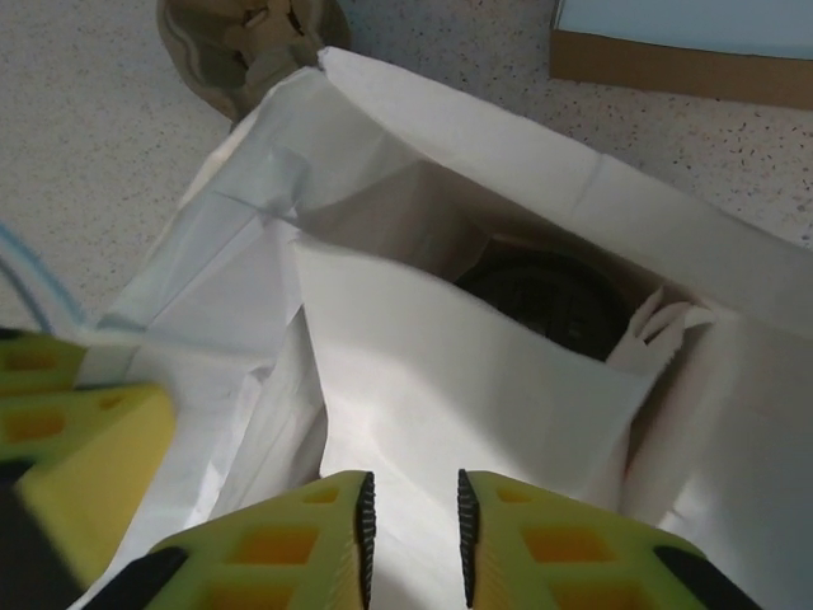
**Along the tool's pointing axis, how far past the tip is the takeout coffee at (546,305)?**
121 millimetres

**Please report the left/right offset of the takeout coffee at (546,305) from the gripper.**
right: 56 millimetres

